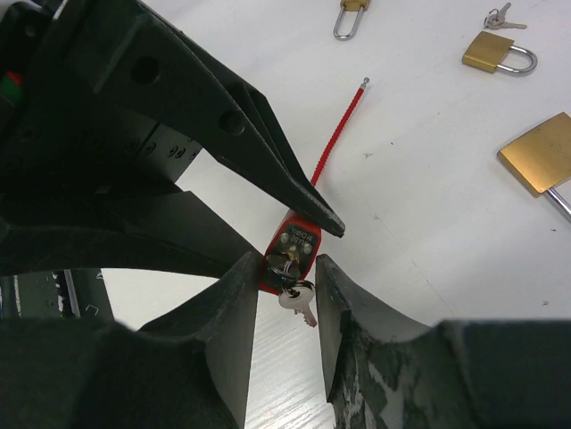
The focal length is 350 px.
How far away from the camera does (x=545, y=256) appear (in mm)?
246

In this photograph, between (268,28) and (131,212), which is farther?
(268,28)

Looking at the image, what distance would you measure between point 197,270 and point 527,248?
9.37 inches

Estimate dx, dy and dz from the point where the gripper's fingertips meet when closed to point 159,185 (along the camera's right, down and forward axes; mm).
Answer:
(-58, -34, 8)

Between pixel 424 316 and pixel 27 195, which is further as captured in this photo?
pixel 424 316

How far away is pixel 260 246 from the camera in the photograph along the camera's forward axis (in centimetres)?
29.9

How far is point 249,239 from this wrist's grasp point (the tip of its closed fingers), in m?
0.16

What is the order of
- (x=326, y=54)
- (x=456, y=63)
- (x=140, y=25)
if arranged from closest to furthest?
(x=140, y=25) < (x=456, y=63) < (x=326, y=54)

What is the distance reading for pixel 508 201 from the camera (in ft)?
0.88

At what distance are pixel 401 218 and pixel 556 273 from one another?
11.1 cm

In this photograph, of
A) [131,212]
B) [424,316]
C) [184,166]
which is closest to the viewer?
[131,212]

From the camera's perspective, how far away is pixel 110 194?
0.12 metres

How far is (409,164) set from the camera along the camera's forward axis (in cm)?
30.0

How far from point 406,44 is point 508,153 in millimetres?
161

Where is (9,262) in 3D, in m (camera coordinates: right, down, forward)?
(-0.075, 0.012, 0.092)

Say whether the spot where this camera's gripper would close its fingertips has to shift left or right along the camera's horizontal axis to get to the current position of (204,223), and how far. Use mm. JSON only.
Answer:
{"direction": "left", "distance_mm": 37}

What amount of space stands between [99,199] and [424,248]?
227mm

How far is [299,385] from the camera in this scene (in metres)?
0.25

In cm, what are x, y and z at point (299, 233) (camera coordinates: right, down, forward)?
(0.4, 0.6, 14.4)

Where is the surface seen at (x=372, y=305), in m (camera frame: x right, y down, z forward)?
(0.021, 0.022, 0.089)

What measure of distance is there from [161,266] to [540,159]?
278 millimetres

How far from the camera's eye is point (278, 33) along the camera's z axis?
404 mm

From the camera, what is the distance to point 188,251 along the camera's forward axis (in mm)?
132

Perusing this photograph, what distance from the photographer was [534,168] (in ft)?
0.85

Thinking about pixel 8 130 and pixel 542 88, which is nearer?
pixel 8 130

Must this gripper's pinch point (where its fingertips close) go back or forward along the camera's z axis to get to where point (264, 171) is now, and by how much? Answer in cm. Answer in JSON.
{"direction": "back", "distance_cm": 2.7}

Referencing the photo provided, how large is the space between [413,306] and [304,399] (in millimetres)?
102
